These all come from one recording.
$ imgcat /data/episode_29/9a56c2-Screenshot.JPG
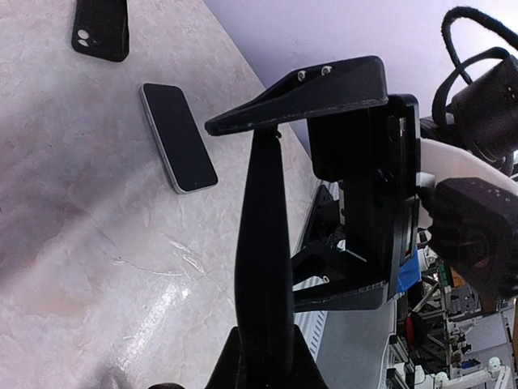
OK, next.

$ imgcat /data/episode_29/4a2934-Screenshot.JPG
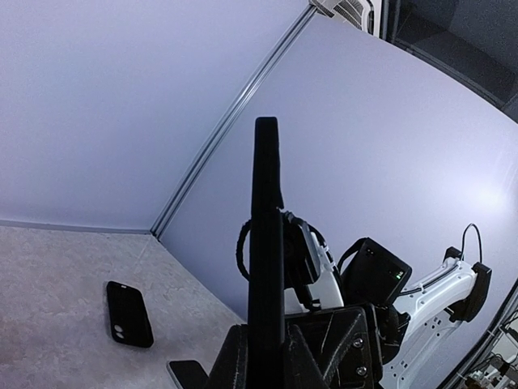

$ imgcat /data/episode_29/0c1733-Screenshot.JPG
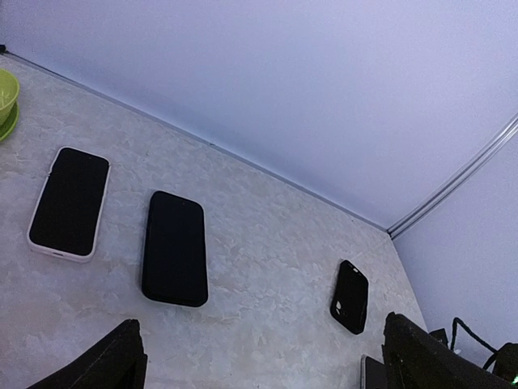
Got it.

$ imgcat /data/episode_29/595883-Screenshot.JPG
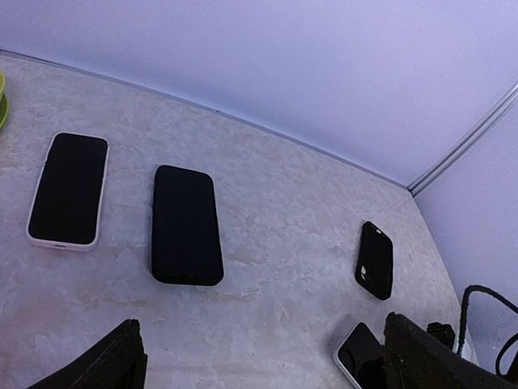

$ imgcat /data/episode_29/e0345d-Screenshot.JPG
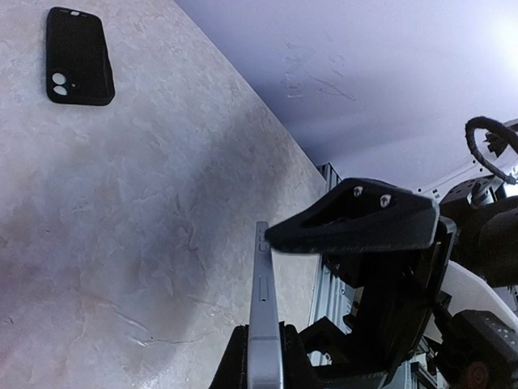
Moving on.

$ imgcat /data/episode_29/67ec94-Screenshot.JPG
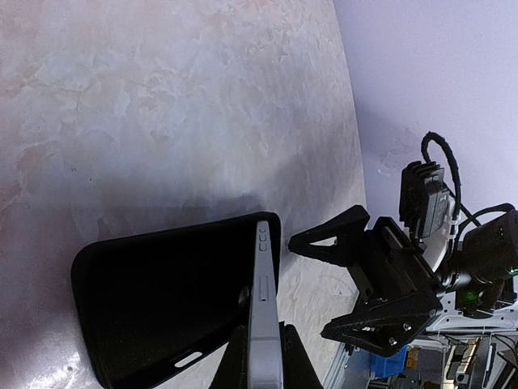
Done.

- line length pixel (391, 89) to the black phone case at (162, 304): 61.2 centimeters
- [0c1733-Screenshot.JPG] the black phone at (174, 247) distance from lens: 32.2 centimeters
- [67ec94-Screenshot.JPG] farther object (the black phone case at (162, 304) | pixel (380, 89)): pixel (380, 89)
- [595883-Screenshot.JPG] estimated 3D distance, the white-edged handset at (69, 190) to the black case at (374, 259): 45.9 centimeters
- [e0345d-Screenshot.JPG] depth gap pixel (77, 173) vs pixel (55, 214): 2.9 centimeters
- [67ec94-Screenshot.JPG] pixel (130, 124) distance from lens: 12.3 centimeters
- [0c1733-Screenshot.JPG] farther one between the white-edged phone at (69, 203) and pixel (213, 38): pixel (213, 38)
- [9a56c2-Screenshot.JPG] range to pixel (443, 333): 266.9 centimeters
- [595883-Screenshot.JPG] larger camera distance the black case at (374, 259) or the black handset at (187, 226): the black case
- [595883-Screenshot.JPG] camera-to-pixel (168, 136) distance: 39.6 centimeters
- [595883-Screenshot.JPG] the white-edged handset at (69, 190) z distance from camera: 25.2 centimeters
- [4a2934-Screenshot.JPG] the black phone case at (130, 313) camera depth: 45.3 centimeters
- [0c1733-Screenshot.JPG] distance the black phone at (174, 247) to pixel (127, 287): 7.7 centimeters
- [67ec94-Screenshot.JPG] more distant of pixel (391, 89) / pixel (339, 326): pixel (391, 89)
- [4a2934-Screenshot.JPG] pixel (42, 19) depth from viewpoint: 29.8 centimeters
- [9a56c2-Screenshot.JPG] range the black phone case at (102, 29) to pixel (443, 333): 386.7 centimeters
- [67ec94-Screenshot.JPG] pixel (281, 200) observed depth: 25.4 centimeters
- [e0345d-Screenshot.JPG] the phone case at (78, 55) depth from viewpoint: 24.3 centimeters
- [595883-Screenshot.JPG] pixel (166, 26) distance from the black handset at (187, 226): 32.4 centimeters
